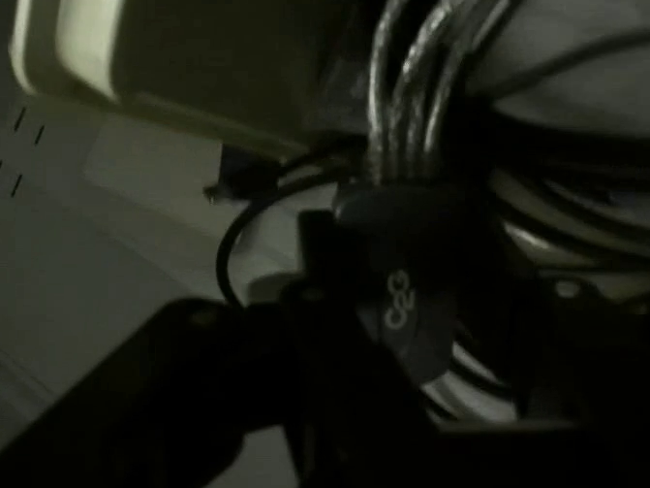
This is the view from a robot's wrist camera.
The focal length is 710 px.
**How far away does the black plug near (402, 311) sit from the point where this was shot (cm)?**
Approximately 15.2 centimeters.

**How far away does the spot at (421, 358) sit from the point where this was shot (cm)?**
Approximately 15.4 centimeters.

**How far away does the spot at (90, 406) sit from the point where this was shot (cm)?**
Approximately 9.4 centimeters.

**How far away does the spot at (153, 261) sit from the point where this was shot (cm)?**
Approximately 47.2 centimeters.

**How far away does the spot at (129, 250) sit from the point where this was shot (cm)?**
Approximately 48.0 centimeters.

**How far away does the spot at (234, 277) sit from the point where this was shot (cm)?**
Approximately 45.0 centimeters.

**Find the distance between the black plug near (402, 311) and the spot at (60, 293). (Unit: cm)**
I get 39.9 centimeters.

